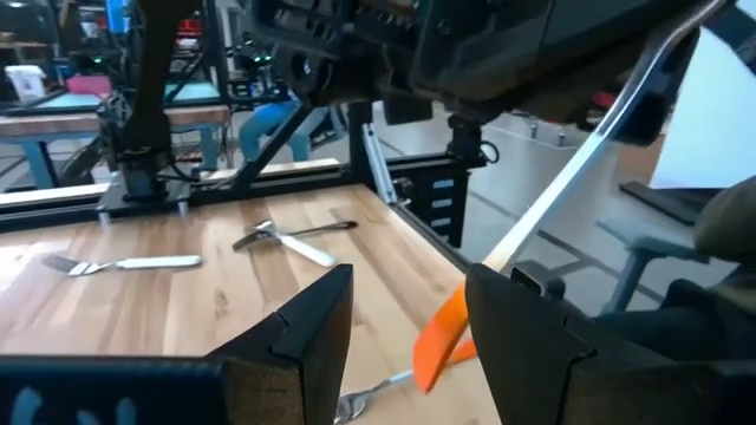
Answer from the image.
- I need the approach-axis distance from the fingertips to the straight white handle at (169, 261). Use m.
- 0.319 meters.
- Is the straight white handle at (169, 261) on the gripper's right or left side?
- Left.
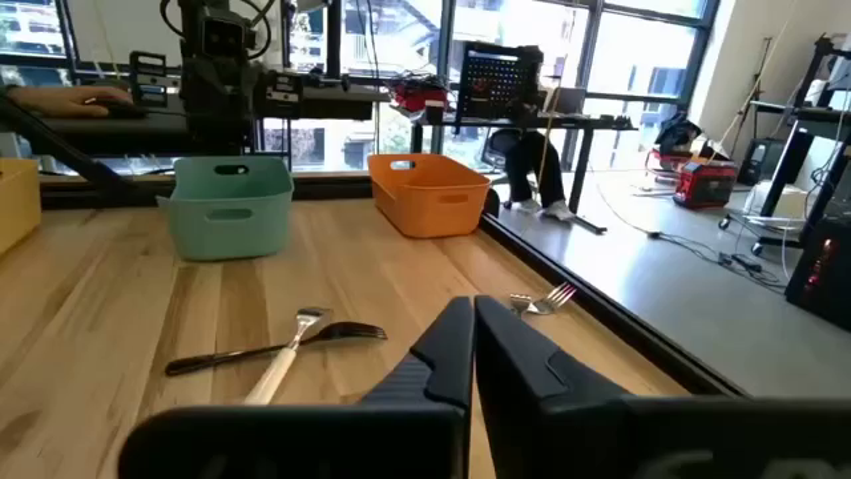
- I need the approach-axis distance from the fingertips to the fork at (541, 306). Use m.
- 0.314 meters.
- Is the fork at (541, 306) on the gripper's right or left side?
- Right.
